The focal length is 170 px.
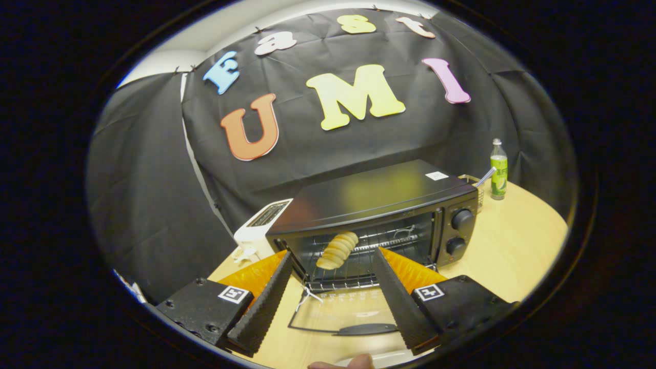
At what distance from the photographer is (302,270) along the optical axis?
0.262 m

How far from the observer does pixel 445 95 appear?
48.0 centimetres

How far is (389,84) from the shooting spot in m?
0.542

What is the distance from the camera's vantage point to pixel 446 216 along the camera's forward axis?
184 millimetres

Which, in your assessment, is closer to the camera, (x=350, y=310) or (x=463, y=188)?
(x=463, y=188)

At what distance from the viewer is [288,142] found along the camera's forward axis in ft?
2.110

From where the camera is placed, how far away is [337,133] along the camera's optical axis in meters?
0.611

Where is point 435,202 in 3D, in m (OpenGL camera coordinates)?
(0.135, -0.024, -0.179)

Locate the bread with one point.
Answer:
(337, 250)

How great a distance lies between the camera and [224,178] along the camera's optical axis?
2.364 ft

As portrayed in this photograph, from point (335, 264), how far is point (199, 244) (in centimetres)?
78.7

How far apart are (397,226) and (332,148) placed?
403 millimetres

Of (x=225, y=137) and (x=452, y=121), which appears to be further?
(x=225, y=137)

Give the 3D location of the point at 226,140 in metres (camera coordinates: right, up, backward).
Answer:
(-0.497, 0.253, -0.690)

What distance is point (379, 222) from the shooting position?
0.637ft

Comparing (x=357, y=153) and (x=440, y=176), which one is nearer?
(x=440, y=176)

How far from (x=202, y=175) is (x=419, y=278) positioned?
102.0 cm

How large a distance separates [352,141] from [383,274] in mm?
569
